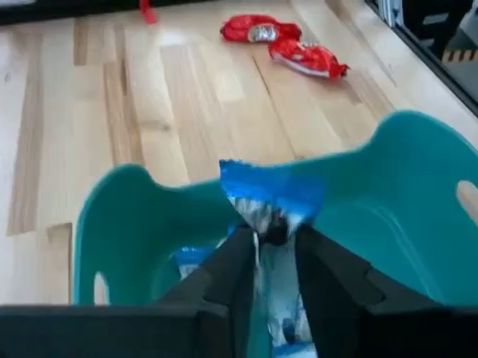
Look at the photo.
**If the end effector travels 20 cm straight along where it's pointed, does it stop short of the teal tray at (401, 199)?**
Nope.

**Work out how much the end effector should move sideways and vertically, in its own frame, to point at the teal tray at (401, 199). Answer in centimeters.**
Right by 9.4 cm, down by 3.0 cm.

